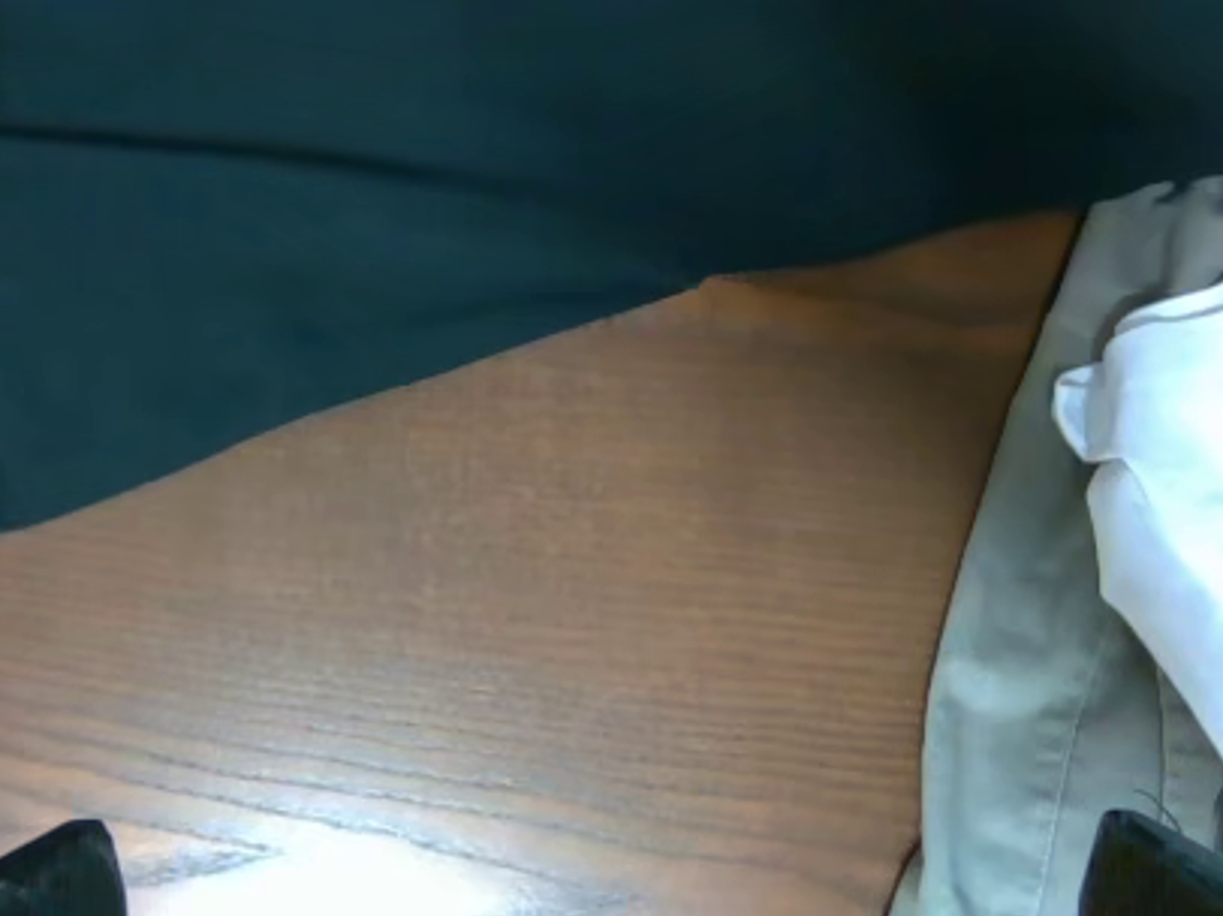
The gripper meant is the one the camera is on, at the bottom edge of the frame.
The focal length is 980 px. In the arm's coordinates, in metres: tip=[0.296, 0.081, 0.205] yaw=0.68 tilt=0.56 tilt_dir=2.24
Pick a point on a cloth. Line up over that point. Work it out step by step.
Cloth: pixel (91, 272)
Spot straight below the gripper: (593, 740)
Error right in the image ≈ -0.167 m
Error up in the image ≈ 0.150 m
Image right, in the arm's axes = (cos(yaw), sin(yaw)) = (cos(0.68), sin(0.68)) = (0.778, 0.629)
Image up, in the arm's axes = (-sin(yaw), cos(yaw)) = (-0.629, 0.778)
Move = error right * image right + error up * image up = -0.167 * (0.778, 0.629) + 0.150 * (-0.629, 0.778) = (-0.224, 0.012) m
Target = tip + move = (0.296, 0.081) + (-0.224, 0.012) = (0.072, 0.093) m
Length of the move = sqrt((-0.224)^2 + 0.012^2) = 0.224 m
Already lined up (within 0.02 m)? 0.224 >= 0.02, so no
